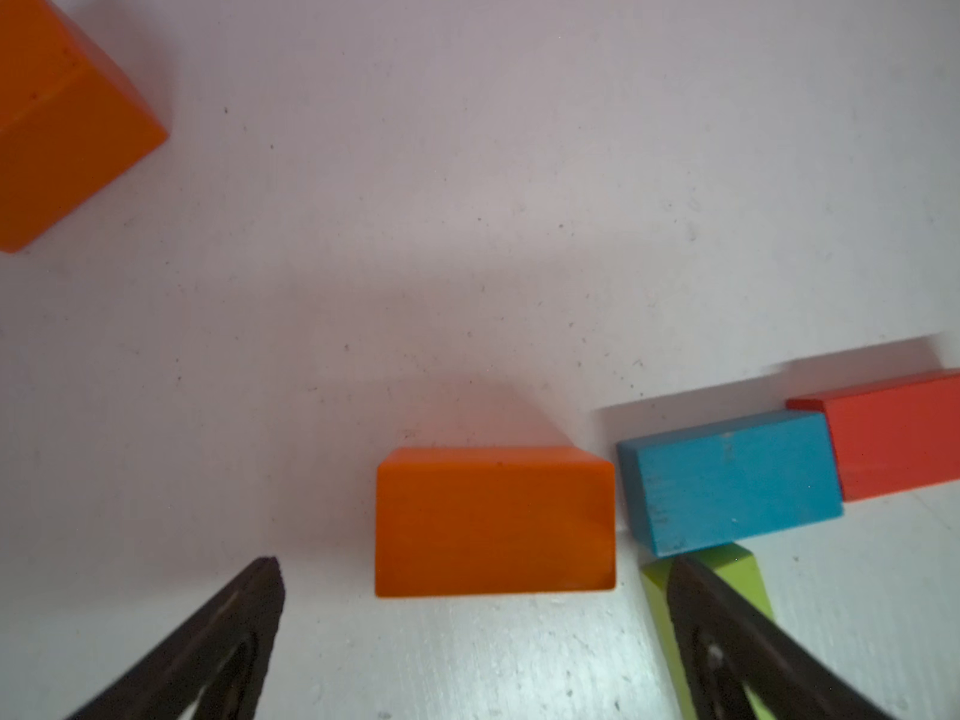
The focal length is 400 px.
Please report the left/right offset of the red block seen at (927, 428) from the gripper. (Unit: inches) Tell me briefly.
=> 5.4 in right, more or less.
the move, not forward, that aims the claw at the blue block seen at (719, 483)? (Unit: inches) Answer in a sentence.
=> You'd go 2.9 in right and 0.1 in up.
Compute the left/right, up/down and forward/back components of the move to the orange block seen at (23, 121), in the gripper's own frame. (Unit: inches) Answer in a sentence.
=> The hand-frame displacement from the fingertips to the orange block seen at (23, 121) is 4.4 in left, 3.6 in up and 2.1 in forward.
